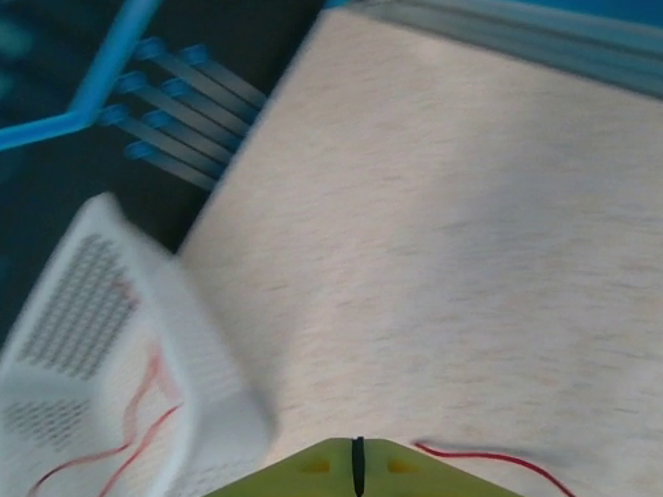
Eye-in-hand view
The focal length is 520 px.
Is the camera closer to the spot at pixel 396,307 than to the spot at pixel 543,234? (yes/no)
no
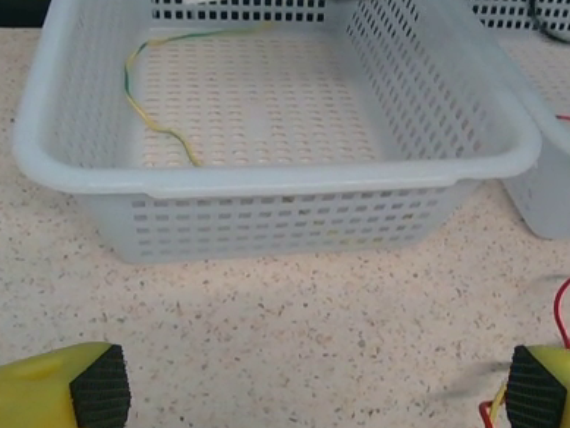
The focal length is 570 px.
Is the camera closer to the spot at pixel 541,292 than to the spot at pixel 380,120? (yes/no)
yes
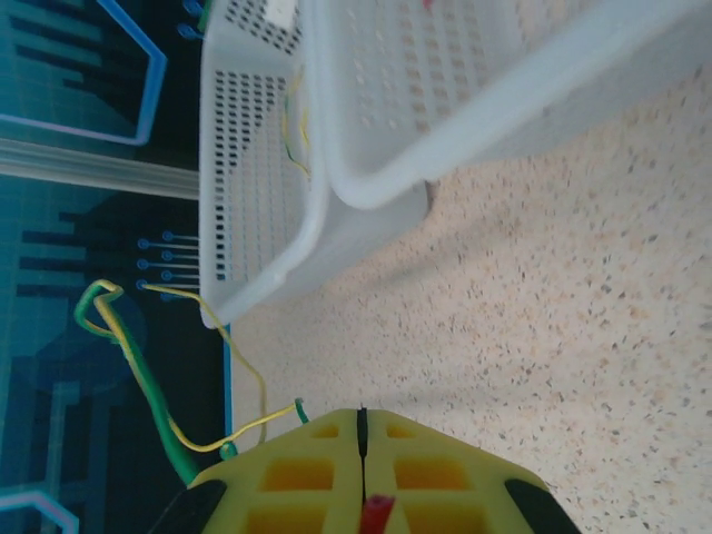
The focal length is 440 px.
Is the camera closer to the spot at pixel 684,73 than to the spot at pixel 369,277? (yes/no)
yes
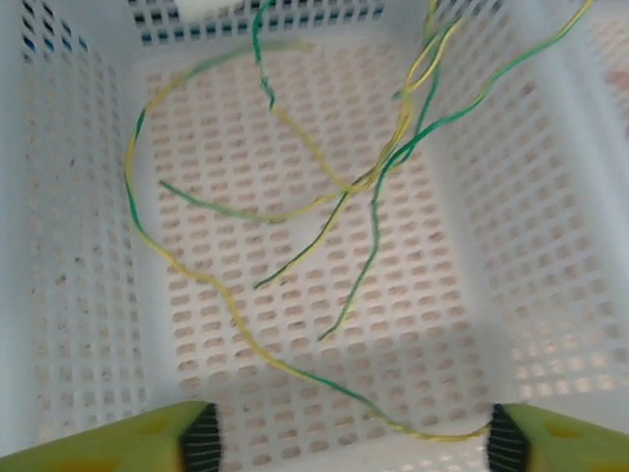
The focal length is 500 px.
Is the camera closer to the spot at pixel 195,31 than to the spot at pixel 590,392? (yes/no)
no
